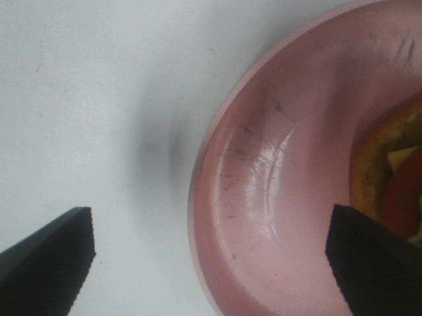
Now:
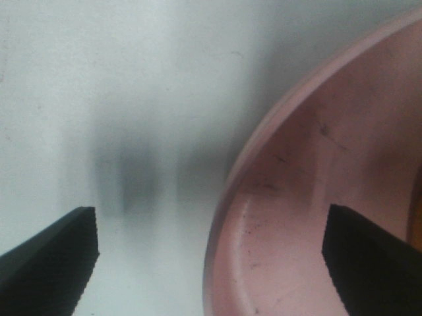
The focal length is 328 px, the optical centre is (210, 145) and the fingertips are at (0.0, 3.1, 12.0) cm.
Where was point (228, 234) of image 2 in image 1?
[208, 189]
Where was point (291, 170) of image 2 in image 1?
[255, 138]
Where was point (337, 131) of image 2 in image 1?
[288, 108]
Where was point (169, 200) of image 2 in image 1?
[163, 163]
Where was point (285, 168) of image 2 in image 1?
[251, 137]
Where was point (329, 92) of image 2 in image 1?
[279, 77]
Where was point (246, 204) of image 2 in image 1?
[221, 165]
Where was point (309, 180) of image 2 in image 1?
[270, 146]
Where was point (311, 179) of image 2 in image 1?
[272, 145]
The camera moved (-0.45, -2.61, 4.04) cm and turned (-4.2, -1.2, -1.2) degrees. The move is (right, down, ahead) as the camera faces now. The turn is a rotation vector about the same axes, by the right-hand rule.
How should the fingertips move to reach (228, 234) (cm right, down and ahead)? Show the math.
Same point in image 1: (208, 189)
Lens distortion: small
With the camera's turn undone = (208, 189) rotated by (4.2, 1.2, 1.2) degrees = (214, 165)
Shift in y = 165 − 234 = -69 px
Pixels from centre = 165 − 145 = 20 px
Depth = (focal length × move down − pixels from centre × move ahead) / shift = (328 × (-2.61) − 20 × 4.04) / (-69) = (-856.08 − 80.8) / (-69) = -936.88 / (-69) = 13.6 cm
Right of the camera = (x − centre x) × depth / focal length = (228 − 210) × 13.6 / 328 = 0.7 cm
Down from the camera = (y − centre y) × depth / focal length = (234 − 145) × 13.6 / 328 = 3.7 cm
Offset = (right, down, depth) − fingertips = (0.7, 3.7, 13.6) − (0.0, 3.1, 12.0) = (0.7, 0.6, 1.6) cm
Is that point where the fingertips would close? maybe
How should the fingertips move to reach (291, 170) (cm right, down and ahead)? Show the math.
Same point in image 1: (255, 138)
Lens distortion: small
With the camera's turn undone = (255, 138) rotated by (4.2, 1.2, 1.2) degrees = (263, 115)
Shift in y = 115 − 170 = -55 px
Pixels from centre = 115 − 145 = -30 px
Depth = (focal length × move down − pixels from centre × move ahead) / shift = (328 × (-2.61) − (-30) × 4.04) / (-55) = (-856.08 − (-121.2)) / (-55) = -734.88 / (-55) = 13.4 cm
Right of the camera = (x − centre x) × depth / focal length = (291 − 210) × 13.4 / 328 = 3.3 cm
Down from the camera = (y − centre y) × depth / focal length = (170 − 145) × 13.4 / 328 = 1.0 cm
Offset = (right, down, depth) − fingertips = (3.3, 1.0, 13.4) − (0.0, 3.1, 12.0) = (3.3, -2.1, 1.4) cm
Is that point where the fingertips would close? no
